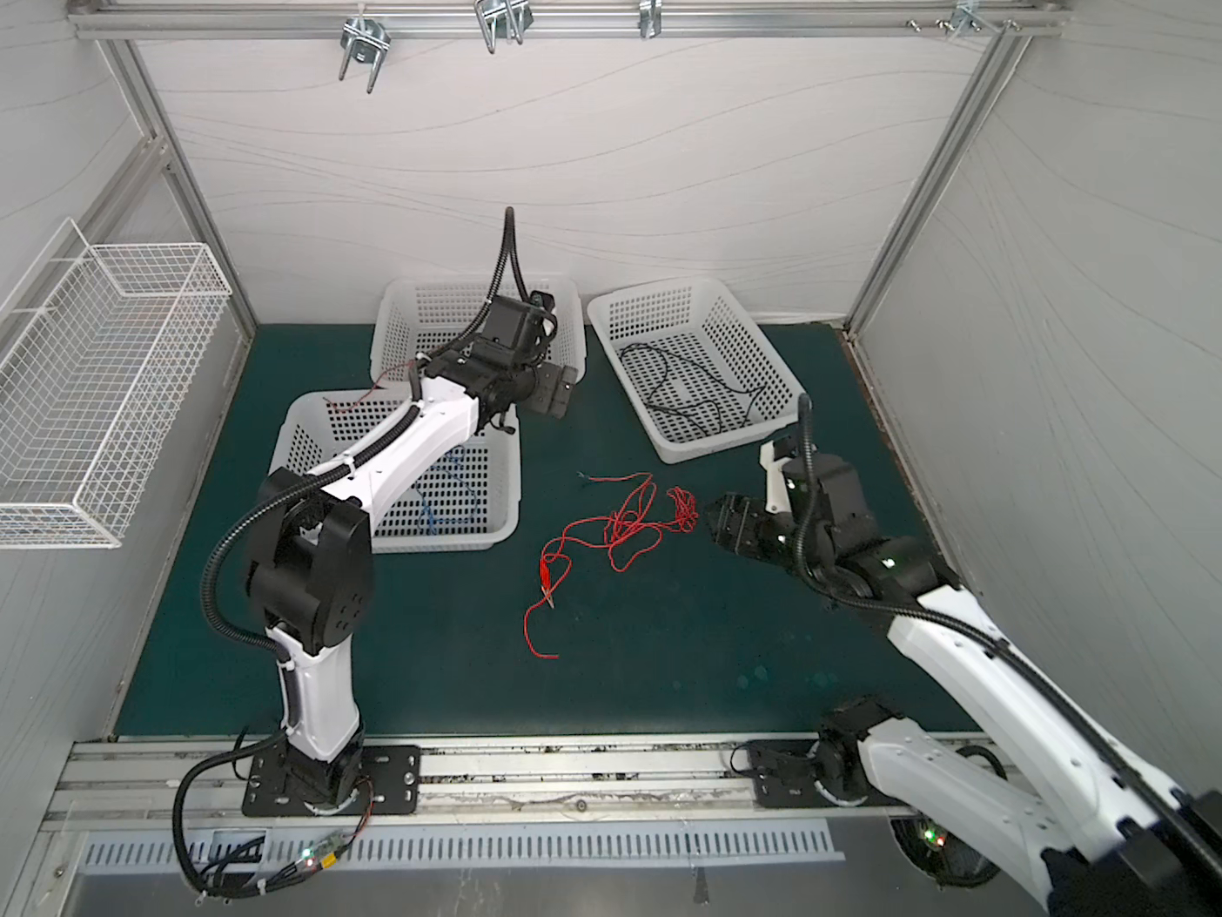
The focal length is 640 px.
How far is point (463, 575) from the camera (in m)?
0.917
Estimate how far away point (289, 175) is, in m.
1.022
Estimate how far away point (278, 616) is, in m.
0.522
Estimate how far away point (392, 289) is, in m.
1.168
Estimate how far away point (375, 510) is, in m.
0.516
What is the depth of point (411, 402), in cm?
59.9
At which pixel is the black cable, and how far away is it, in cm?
(685, 386), 114.3 cm
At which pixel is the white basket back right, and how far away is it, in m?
(688, 371), 1.171 m
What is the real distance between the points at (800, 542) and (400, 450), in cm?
38.9
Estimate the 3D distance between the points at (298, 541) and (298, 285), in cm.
75.5
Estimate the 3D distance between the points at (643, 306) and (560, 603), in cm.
56.1
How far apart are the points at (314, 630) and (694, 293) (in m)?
0.921
